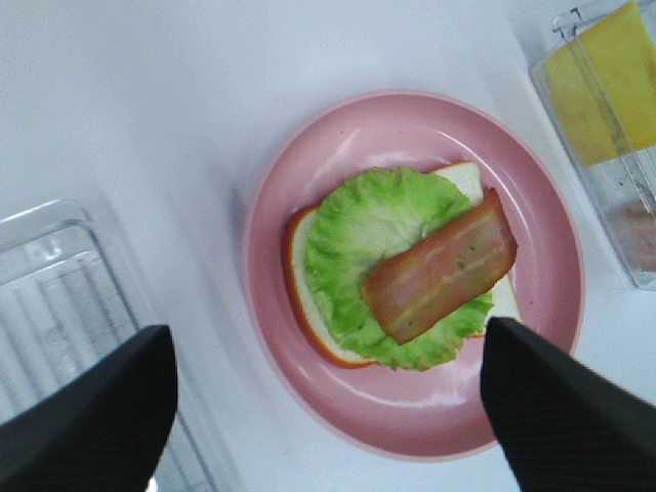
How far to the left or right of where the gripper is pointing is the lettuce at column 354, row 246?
1.8 cm right, approximately.

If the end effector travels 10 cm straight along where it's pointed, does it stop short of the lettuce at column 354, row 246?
Yes.

